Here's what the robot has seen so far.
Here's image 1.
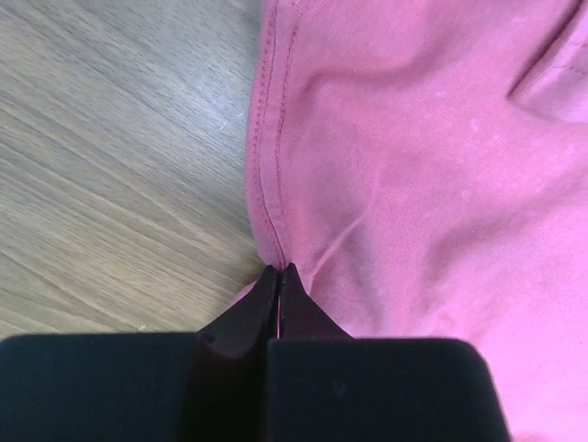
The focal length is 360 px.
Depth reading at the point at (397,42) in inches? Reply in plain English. The depth is 4.6 inches.
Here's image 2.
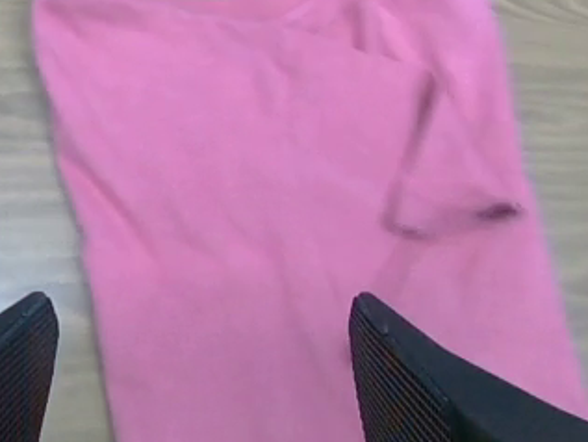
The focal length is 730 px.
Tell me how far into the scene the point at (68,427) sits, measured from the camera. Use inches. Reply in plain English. Roughly 13.0 inches from the viewpoint.
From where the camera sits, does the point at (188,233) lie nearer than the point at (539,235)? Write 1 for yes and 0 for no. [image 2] 1
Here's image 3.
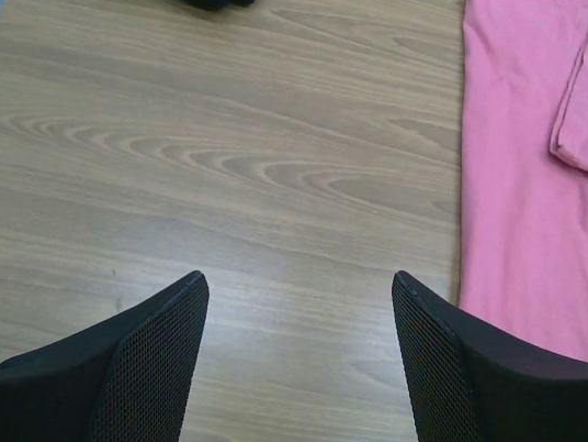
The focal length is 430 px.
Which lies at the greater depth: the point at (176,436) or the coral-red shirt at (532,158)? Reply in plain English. The farther one is the coral-red shirt at (532,158).
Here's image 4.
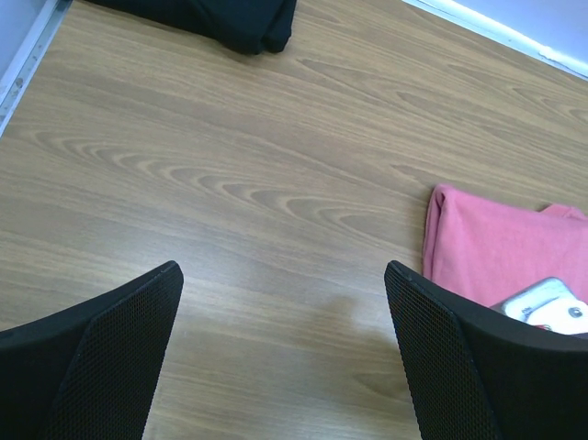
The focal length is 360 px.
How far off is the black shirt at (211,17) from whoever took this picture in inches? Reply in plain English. That's 13.4 inches.
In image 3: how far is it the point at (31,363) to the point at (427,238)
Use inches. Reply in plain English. approx 13.1 inches
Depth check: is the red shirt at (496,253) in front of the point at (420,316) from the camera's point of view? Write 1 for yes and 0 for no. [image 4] 0
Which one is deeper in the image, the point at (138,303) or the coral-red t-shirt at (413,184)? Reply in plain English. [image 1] The point at (138,303) is more distant.
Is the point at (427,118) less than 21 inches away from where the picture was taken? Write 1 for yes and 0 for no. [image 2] 1
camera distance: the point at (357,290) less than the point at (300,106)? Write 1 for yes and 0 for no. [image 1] 0
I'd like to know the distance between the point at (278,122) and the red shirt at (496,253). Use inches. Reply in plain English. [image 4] 10.4 inches
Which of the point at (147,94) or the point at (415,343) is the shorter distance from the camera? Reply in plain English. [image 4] Closer: the point at (415,343)
